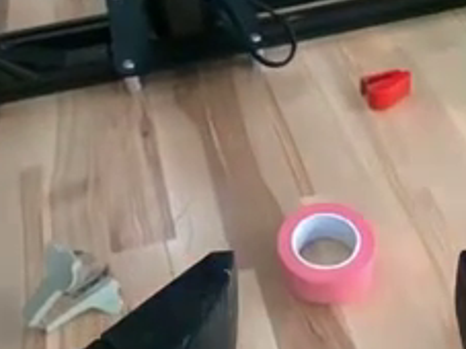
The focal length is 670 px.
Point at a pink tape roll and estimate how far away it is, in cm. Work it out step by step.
Pixel: (325, 284)
Edges: (326, 204), (326, 302)
Apparent size = 302 - 204 = 98 px
Actual size ~ 6.3 cm
Depth = focal length * actual size / apparent size = 670 * 6.3 / 98 = 43.1 cm
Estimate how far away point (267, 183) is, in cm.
48.2
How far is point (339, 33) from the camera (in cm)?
60.1
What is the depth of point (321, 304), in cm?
41.1
